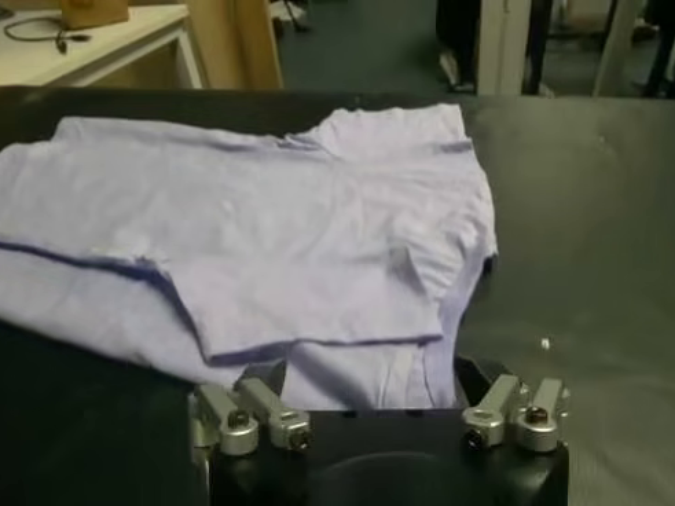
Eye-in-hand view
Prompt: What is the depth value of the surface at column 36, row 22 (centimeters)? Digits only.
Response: 113.5

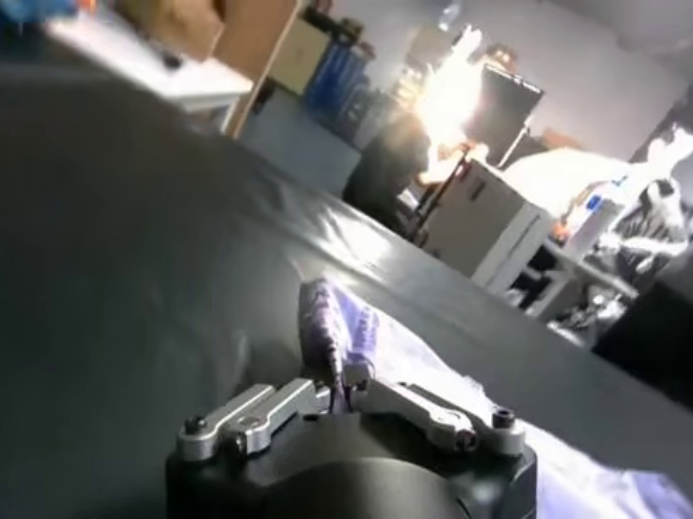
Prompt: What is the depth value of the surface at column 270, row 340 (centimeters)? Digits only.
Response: 35.1

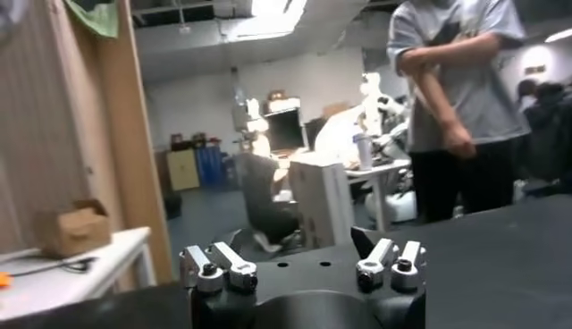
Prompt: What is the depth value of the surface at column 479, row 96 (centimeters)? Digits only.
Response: 115.6

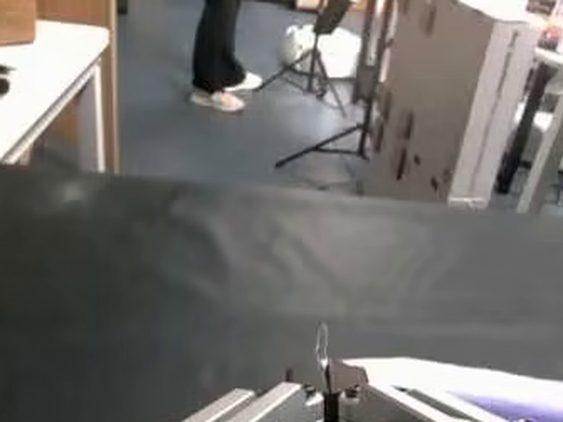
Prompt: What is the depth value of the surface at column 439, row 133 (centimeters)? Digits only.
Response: 154.7

